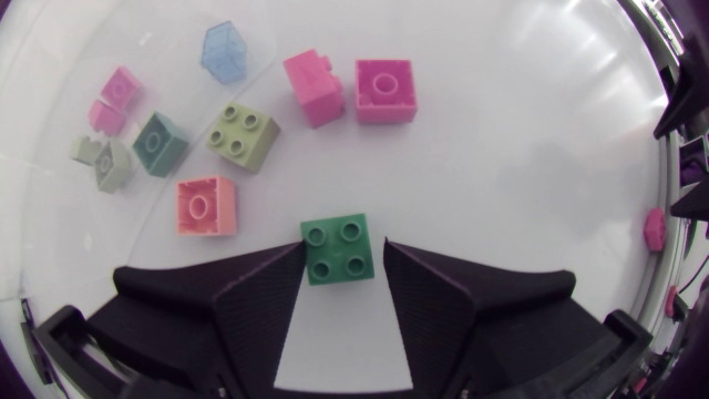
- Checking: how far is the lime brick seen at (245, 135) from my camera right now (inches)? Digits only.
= 5.0
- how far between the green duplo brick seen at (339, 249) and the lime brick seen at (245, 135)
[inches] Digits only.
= 3.1
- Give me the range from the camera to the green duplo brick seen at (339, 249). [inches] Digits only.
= 4.4
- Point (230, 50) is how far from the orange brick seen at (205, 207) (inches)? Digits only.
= 3.7
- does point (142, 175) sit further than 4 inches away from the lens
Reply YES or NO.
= YES
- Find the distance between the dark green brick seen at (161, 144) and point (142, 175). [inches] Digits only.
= 2.0
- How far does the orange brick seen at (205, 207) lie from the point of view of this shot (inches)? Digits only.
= 5.0
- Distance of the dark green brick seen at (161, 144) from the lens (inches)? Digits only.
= 5.1
